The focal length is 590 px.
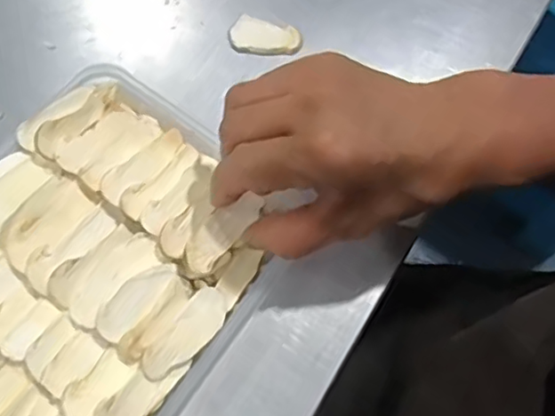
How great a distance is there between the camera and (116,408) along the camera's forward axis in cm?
27.3

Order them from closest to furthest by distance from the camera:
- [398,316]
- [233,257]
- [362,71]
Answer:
[362,71] → [233,257] → [398,316]

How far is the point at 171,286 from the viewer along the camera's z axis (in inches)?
11.51

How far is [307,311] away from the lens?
0.324m

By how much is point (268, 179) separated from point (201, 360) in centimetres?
10.2

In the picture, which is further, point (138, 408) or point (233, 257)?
point (233, 257)

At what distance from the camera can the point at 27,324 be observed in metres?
0.279

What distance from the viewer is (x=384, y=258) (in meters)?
0.335

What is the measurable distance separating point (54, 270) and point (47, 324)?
0.082ft

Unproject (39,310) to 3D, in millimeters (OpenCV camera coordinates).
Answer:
(-114, 49, 283)

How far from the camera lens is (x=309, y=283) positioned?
0.327 meters

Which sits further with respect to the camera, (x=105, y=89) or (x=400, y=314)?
(x=400, y=314)

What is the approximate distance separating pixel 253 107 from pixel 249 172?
0.031 m

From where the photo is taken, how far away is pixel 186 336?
288mm

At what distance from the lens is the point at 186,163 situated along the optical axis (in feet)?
1.025

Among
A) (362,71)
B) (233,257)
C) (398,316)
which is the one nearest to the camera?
(362,71)

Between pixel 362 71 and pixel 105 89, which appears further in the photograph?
pixel 105 89

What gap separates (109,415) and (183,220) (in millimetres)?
94

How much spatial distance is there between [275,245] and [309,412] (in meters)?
0.092

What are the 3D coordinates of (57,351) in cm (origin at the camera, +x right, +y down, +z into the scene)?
(-10.2, 6.6, 27.7)

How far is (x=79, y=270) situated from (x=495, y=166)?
197mm

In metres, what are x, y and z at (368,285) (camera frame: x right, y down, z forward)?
(0.048, 0.041, 0.331)

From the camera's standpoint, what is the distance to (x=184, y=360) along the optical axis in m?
0.289
